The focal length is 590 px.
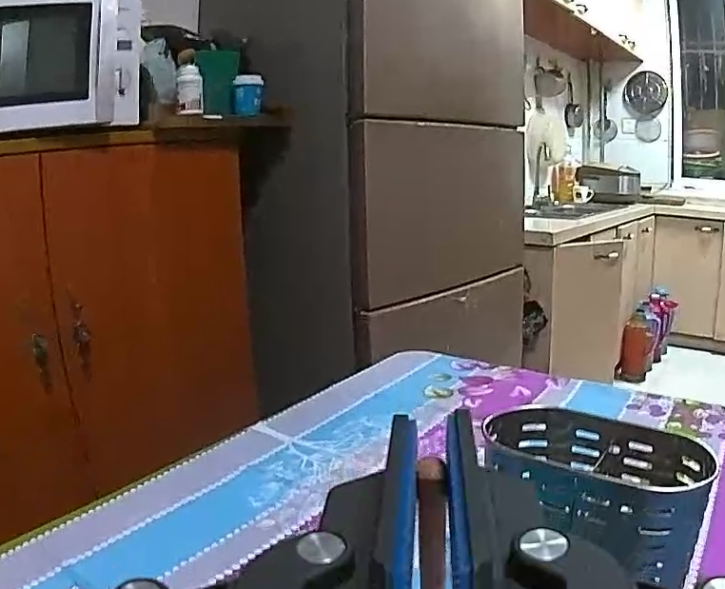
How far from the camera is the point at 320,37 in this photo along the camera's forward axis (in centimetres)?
102.9

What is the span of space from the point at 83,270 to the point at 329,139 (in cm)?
49.8

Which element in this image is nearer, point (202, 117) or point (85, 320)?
point (85, 320)

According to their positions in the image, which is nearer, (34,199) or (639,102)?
(34,199)

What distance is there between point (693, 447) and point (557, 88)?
3.002 meters

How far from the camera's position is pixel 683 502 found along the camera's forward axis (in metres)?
0.272

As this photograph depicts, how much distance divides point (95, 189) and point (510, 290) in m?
0.966

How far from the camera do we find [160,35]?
1069 millimetres

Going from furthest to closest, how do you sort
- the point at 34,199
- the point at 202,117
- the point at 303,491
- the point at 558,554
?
the point at 202,117
the point at 34,199
the point at 303,491
the point at 558,554

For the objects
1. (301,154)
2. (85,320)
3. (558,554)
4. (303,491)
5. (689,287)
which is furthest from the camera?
(689,287)

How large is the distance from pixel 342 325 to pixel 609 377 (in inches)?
57.00

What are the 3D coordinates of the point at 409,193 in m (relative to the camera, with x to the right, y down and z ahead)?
(0.087, -0.189, 1.085)

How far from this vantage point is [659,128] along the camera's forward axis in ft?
10.111

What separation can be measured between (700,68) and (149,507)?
3.664 meters

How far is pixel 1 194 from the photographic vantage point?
764 mm

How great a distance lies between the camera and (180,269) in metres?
1.037

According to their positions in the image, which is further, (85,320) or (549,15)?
(549,15)

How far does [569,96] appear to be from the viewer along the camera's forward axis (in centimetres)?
304.9

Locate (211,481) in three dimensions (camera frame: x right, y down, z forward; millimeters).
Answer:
(-158, 189, 565)

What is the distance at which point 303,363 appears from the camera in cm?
122.4

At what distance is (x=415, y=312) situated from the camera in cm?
114.0

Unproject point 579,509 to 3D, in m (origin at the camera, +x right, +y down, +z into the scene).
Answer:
(0.123, 0.125, 0.305)

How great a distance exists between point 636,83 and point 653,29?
37.0cm
